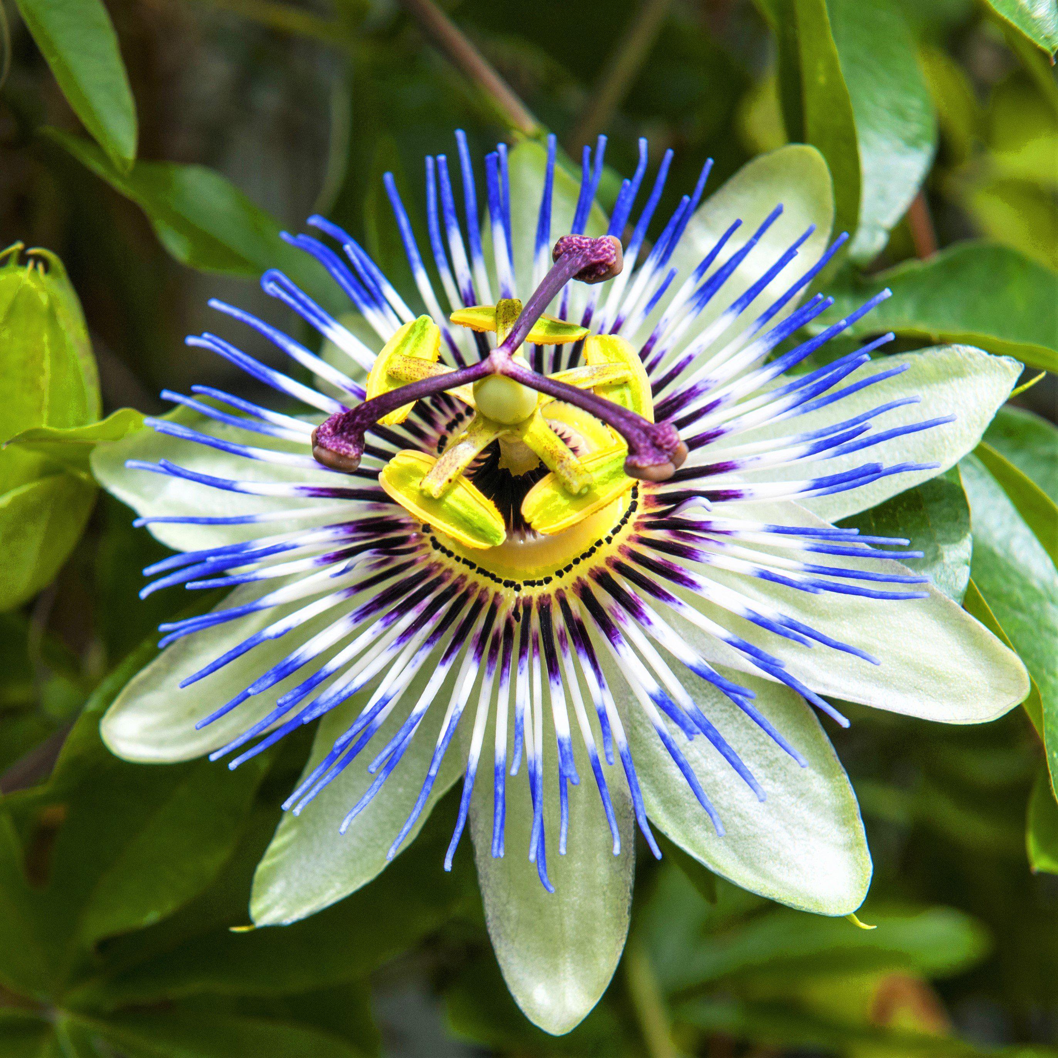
From the image, the width of the passiflora blossom is estimated at 3 inches.
Comparing the green leaf seen at x=300, y=942 and the yellow anther seen at x=535, y=333, the more distant object is the green leaf.
The depth of the passiflora blossom is 6 inches.
Looking through the camera, the purple stigma head seen at x=594, y=255 is about 5 inches away.
